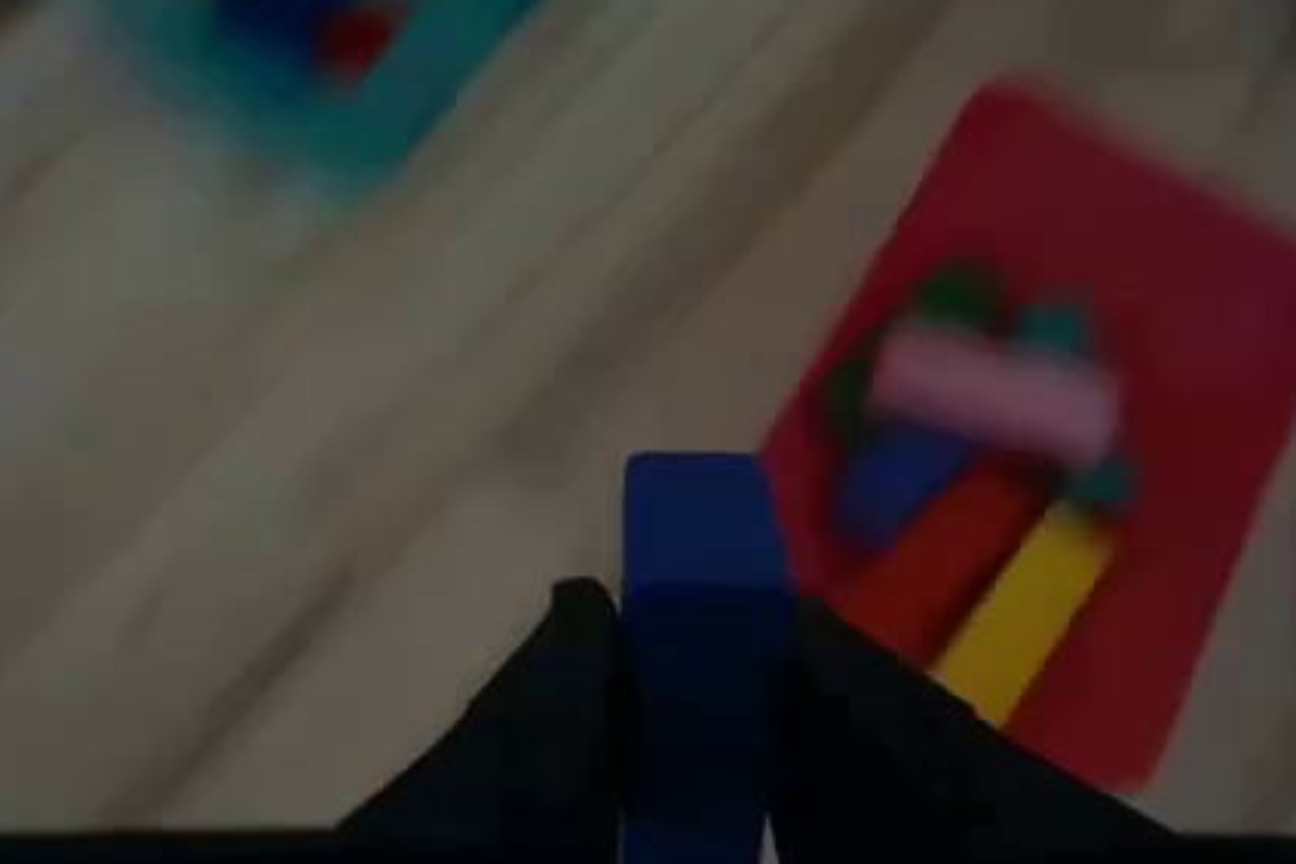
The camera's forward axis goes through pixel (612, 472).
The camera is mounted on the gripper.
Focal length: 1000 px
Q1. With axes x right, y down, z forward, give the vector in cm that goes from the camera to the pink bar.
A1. (13.0, -2.1, 30.8)

